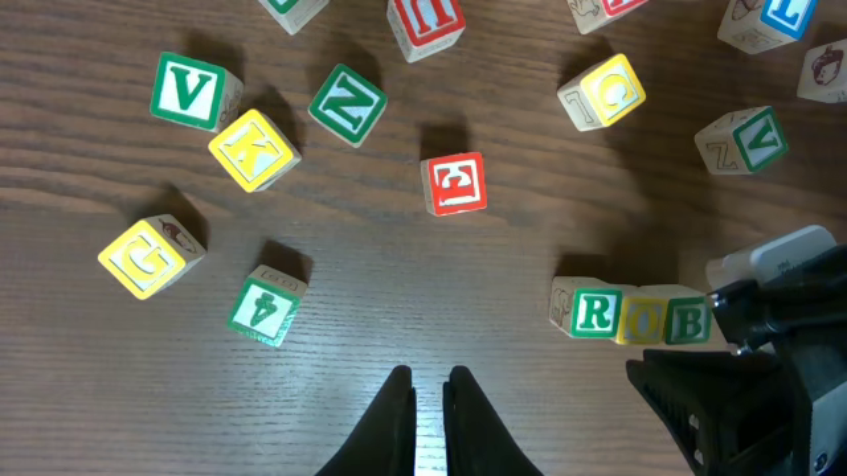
the red block at pixel (x=454, y=184) how wide
(Unit: cm)
Answer: Just about 3.2 cm.
Depth of the yellow block at pixel (x=143, y=255) from the viewer (cm)?
Answer: I'd estimate 20.9 cm.
